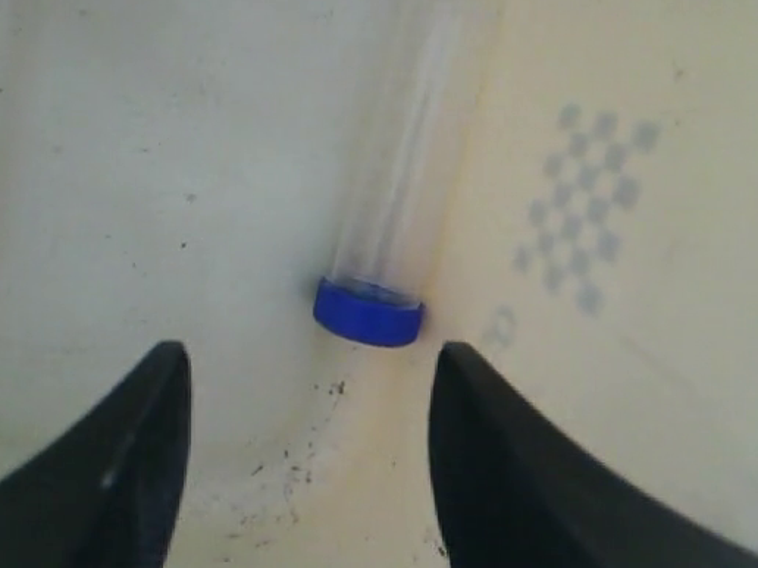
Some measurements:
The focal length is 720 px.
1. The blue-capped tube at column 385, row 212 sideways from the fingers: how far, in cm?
2.3 right
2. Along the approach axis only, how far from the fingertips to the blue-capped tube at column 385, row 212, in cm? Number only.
12.2
